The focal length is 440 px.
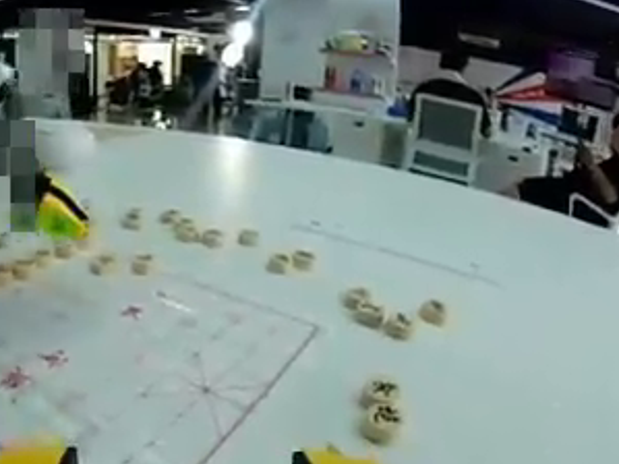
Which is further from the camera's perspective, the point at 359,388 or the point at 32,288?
the point at 32,288

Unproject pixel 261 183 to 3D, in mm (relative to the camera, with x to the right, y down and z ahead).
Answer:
(-86, -89, 797)

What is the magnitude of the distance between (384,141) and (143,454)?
320.7 centimetres

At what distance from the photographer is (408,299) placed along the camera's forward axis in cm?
43.6

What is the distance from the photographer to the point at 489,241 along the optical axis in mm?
662

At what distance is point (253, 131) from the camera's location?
4.493 metres

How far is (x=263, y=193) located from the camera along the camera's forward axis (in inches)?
28.67

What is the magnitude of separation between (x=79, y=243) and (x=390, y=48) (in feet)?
13.050

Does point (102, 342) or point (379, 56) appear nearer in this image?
point (102, 342)

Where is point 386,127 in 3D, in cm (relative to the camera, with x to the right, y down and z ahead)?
(60.1, -77.0, 319.9)

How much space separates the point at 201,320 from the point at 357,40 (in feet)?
13.224

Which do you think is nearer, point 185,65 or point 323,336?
point 323,336

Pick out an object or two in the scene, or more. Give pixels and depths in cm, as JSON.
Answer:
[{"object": "board", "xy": [193, 390], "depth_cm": 26.3}]

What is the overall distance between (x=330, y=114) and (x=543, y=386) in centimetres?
324.5

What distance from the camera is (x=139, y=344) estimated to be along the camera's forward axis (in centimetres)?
29.5

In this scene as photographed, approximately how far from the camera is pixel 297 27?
16.205 feet

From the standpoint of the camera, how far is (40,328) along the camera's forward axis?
286 millimetres

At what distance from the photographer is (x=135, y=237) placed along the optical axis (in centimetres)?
48.8
